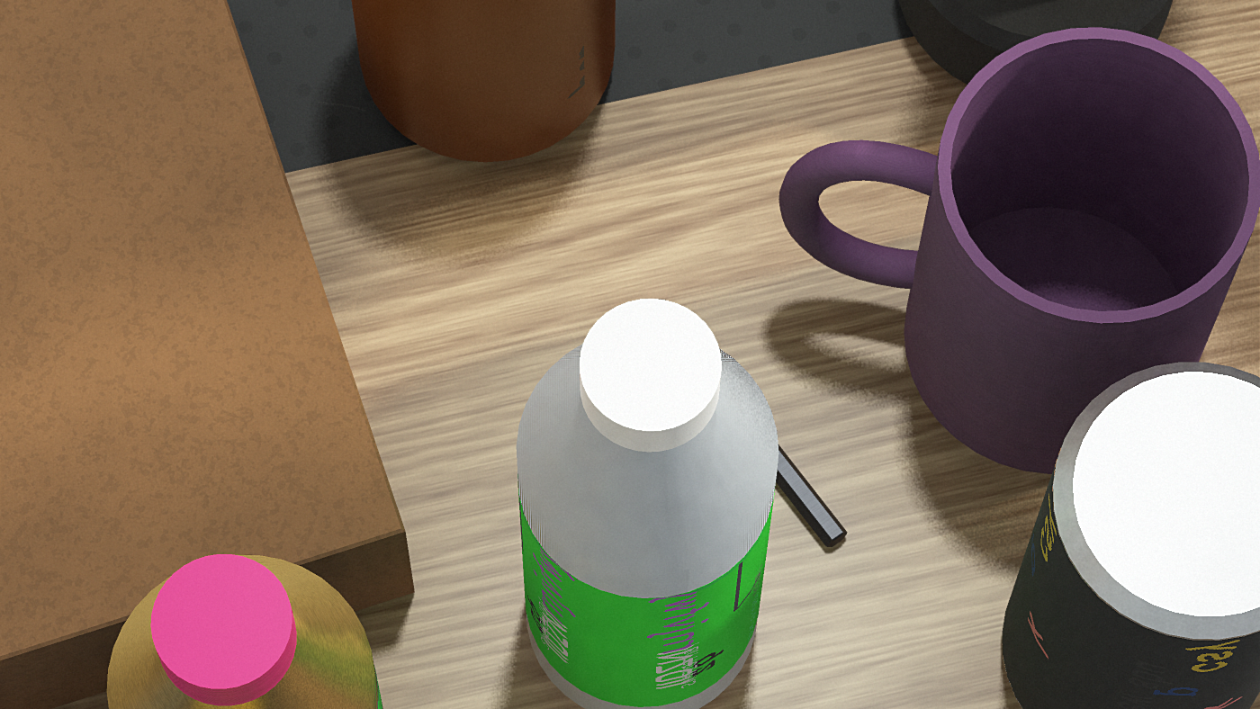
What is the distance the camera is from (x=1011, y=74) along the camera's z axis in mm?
899

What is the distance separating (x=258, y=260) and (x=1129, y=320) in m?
0.219

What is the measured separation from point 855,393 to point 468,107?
0.125m

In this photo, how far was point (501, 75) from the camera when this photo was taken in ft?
3.085

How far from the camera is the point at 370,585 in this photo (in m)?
0.934

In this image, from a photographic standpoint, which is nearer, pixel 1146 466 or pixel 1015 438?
pixel 1146 466

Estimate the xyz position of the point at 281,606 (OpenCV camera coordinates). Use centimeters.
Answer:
(-7.4, 5.4, 79.3)

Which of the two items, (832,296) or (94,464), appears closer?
(94,464)

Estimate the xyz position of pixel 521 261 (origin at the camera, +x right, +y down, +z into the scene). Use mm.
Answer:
(-29, -25, 985)

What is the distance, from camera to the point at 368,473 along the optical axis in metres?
0.910

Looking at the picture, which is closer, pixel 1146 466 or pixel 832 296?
pixel 1146 466

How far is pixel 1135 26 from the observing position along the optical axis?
3.202ft

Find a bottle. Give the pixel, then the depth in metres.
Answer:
(645, 512), 0.813 metres

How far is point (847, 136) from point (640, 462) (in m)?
0.220

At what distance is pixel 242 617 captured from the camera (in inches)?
31.20

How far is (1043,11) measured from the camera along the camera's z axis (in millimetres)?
974

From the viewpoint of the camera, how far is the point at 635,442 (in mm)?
790

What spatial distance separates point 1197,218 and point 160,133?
0.262 metres
